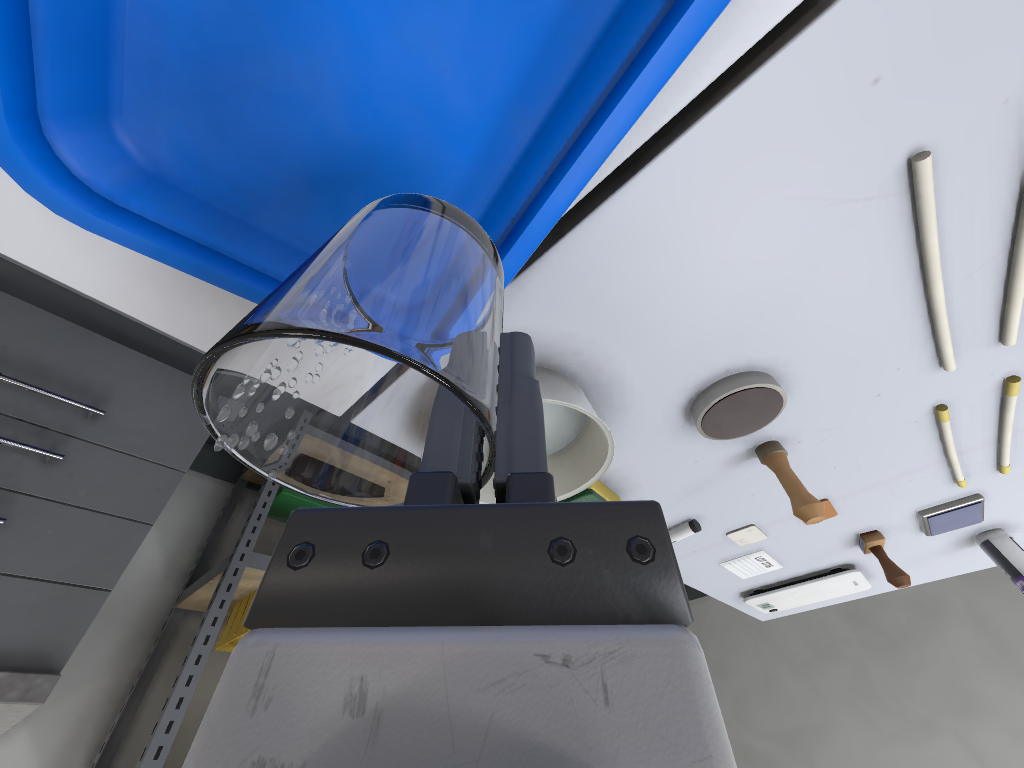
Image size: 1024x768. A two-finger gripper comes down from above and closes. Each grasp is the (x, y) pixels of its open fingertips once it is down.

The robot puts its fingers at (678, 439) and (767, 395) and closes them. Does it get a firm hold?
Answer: No

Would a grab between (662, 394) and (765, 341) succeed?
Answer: No

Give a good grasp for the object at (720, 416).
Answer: [[688, 425], [783, 379]]

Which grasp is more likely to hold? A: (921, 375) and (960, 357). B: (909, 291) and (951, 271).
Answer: B

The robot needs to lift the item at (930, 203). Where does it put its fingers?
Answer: [[907, 299], [955, 274]]

